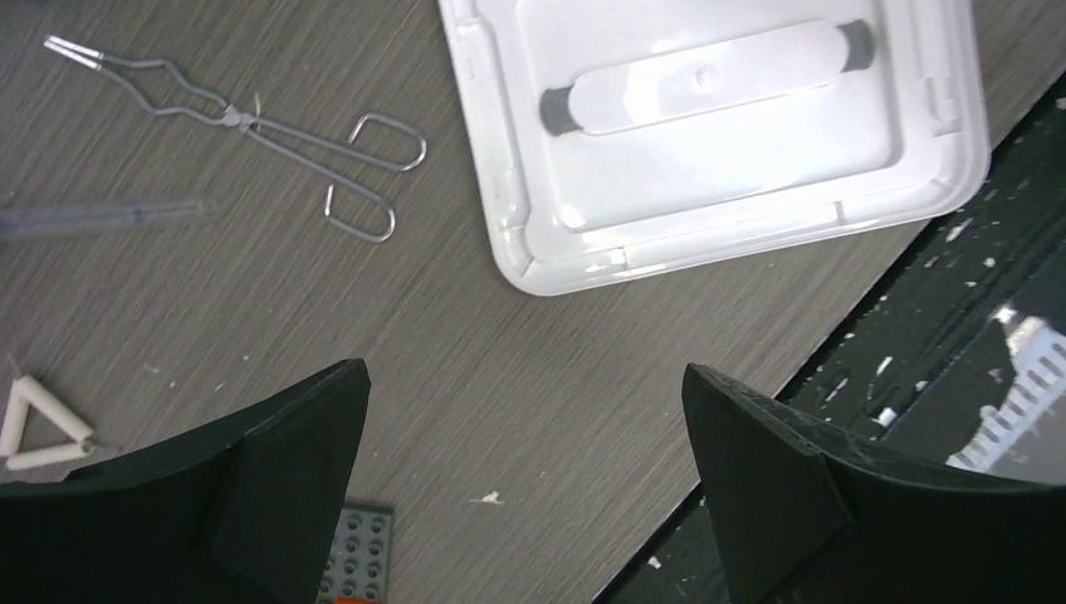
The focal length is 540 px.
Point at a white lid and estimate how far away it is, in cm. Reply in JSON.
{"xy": [700, 131], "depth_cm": 33.1}
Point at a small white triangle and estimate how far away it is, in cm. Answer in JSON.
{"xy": [28, 397], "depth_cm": 35.5}
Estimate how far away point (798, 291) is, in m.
0.342
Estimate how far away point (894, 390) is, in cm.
34.5
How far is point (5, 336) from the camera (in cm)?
36.6
